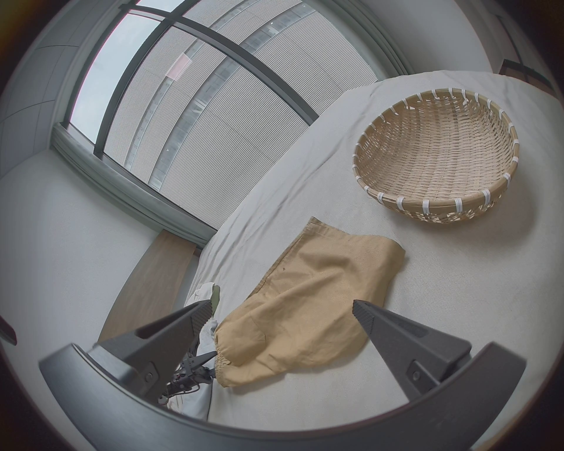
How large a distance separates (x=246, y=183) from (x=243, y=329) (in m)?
1.215

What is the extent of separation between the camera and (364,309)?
78 millimetres

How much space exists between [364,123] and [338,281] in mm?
529

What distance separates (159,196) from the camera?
46.82 inches

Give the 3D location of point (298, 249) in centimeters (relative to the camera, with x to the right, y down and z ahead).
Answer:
(4.0, 5.3, 36.2)

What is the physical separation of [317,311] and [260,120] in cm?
131.4

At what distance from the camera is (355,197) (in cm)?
31.0

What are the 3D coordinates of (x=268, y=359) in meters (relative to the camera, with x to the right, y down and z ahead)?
(-0.023, 0.244, 0.226)

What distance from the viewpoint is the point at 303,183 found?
541 millimetres

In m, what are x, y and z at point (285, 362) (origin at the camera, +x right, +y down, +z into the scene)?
(0.007, 0.224, 0.199)

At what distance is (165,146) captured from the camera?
1.019 meters

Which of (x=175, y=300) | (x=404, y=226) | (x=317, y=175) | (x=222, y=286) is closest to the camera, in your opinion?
(x=404, y=226)

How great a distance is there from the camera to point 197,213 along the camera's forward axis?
140.0 centimetres

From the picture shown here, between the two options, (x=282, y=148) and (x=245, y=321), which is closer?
(x=245, y=321)

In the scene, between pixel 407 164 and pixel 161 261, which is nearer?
pixel 407 164

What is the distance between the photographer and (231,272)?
0.620 meters

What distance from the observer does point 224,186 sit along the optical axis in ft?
4.255

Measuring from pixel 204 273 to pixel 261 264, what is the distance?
672mm

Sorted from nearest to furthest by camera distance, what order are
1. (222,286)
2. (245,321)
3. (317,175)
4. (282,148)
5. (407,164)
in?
1. (407,164)
2. (245,321)
3. (317,175)
4. (222,286)
5. (282,148)

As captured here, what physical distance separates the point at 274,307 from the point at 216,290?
0.471m

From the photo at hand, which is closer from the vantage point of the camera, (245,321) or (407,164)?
(407,164)

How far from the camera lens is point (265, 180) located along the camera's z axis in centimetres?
102.6

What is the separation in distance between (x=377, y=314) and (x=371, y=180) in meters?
0.255
